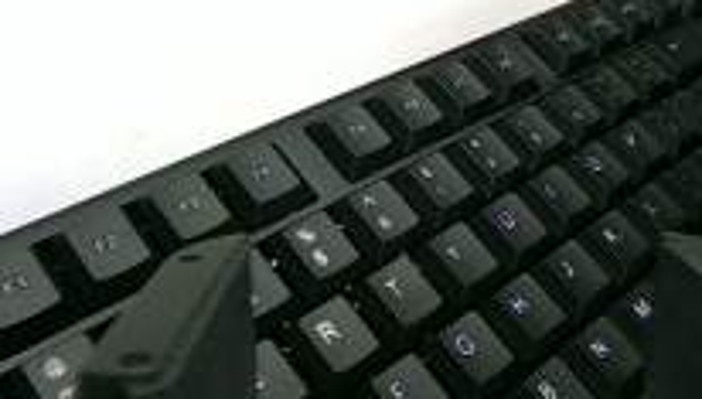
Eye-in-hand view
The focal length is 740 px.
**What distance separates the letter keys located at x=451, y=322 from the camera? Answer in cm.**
16.7 centimeters

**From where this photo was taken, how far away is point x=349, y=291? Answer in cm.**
16.2 centimeters

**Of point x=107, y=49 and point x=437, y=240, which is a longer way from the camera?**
point x=107, y=49

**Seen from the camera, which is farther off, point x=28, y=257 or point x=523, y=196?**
point x=523, y=196

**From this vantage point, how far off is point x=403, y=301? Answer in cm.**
16.0 centimeters

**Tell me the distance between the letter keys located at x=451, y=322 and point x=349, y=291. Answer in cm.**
2.5 centimeters

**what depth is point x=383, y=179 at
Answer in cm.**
17.9 centimeters

